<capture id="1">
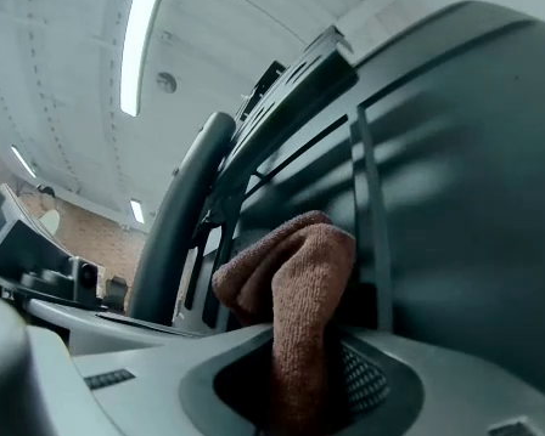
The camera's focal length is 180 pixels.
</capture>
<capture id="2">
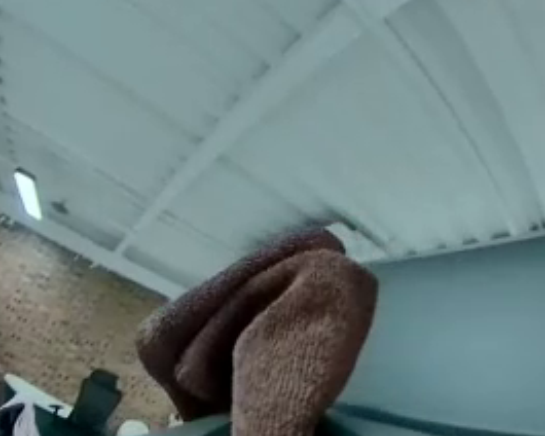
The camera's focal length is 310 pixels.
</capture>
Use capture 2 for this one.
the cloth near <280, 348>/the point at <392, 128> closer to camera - the cloth near <280, 348>
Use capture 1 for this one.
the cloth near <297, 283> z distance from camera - 85 millimeters
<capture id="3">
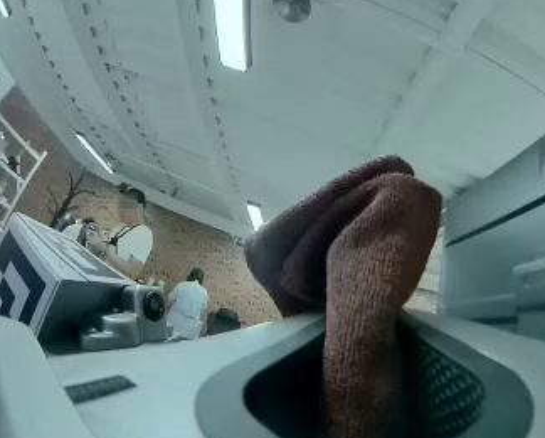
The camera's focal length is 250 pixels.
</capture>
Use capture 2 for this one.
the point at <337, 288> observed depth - 98 millimeters
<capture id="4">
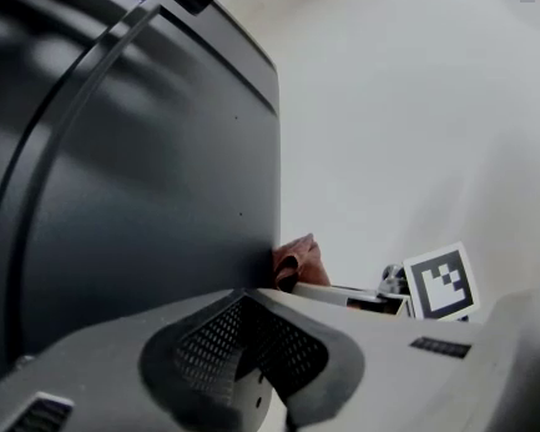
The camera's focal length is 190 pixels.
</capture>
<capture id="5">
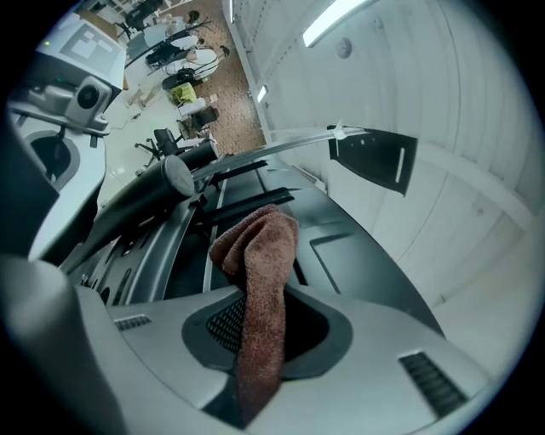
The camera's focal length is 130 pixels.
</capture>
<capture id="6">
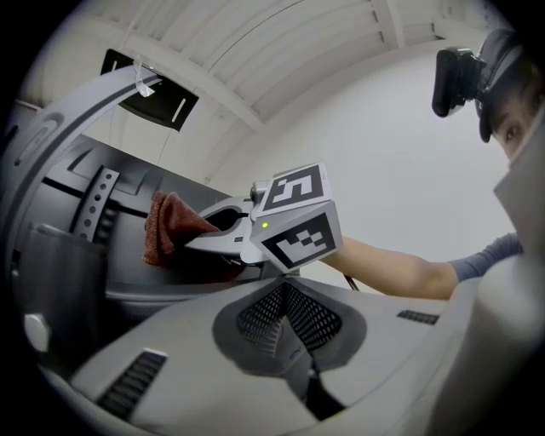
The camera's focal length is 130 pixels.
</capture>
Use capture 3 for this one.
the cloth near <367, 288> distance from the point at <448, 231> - 442 millimeters
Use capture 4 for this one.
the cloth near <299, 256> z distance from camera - 211 millimeters
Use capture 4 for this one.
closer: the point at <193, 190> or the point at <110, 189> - the point at <110, 189>
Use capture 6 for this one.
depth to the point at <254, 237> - 79 millimeters
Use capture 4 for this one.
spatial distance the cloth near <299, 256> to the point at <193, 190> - 134 millimeters
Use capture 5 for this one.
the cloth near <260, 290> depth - 75 millimeters
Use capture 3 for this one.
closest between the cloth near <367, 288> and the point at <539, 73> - the cloth near <367, 288>
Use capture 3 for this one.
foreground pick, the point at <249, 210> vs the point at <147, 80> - the point at <147, 80>
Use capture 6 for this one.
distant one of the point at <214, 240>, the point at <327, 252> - the point at <214, 240>
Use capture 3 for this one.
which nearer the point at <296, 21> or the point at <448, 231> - the point at <448, 231>
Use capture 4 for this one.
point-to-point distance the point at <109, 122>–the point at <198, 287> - 143 millimeters
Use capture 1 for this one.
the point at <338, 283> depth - 85 millimeters
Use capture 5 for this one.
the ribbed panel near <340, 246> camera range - 152 millimeters
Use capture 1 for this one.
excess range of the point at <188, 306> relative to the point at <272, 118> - 244 millimeters
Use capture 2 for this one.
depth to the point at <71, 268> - 3698 millimeters
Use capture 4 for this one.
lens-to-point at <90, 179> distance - 78 millimeters
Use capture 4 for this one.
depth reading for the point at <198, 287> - 145 millimeters
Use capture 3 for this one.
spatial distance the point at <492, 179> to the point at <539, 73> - 1432 millimeters
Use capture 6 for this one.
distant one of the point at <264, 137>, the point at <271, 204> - the point at <264, 137>
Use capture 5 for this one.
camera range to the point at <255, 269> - 85 millimeters
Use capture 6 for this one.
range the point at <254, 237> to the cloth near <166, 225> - 99 millimeters
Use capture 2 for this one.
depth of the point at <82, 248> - 3861 millimeters
